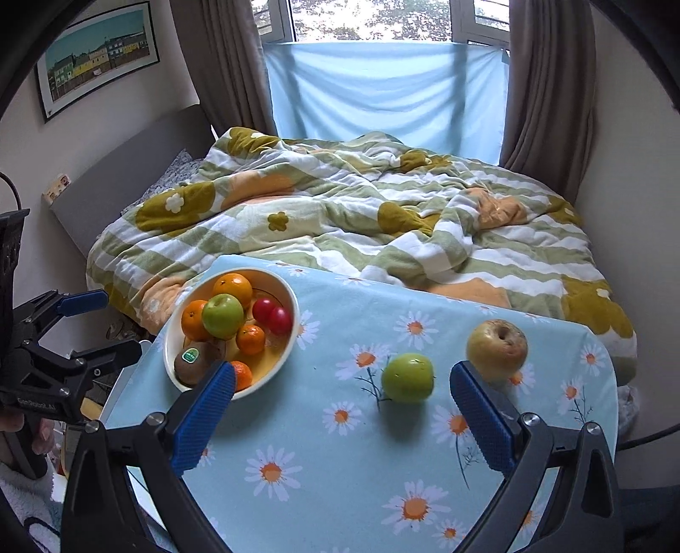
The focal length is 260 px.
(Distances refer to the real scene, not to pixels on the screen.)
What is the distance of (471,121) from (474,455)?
145.2 centimetres

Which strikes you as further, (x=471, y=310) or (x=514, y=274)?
(x=514, y=274)

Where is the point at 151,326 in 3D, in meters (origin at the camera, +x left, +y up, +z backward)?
(0.578, -0.109, -0.643)

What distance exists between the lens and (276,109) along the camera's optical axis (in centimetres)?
127.2

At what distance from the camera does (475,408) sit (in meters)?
0.082

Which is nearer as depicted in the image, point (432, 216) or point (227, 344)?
point (227, 344)

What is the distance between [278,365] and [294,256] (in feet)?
1.274

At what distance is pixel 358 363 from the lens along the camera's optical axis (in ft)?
0.971

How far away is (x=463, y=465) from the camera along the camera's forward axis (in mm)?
204

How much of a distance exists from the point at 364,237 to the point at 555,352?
0.558 metres

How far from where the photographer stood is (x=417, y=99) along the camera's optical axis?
1047 millimetres

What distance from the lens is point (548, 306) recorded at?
0.439 m

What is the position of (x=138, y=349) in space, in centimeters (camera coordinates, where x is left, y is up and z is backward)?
(13.2, -3.8, -13.0)

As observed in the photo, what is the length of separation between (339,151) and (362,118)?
1.539ft

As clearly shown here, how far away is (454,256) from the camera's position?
583 millimetres

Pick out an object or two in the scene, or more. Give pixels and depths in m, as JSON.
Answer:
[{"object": "rumpled quilt", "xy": [340, 213], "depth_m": 0.736}, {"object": "yellow apple", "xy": [497, 349], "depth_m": 0.222}, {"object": "cloth", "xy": [332, 468], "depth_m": 0.222}, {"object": "loose green apple", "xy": [408, 377], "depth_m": 0.231}]

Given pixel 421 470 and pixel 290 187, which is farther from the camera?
pixel 290 187

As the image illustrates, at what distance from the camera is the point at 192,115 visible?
111.1 cm
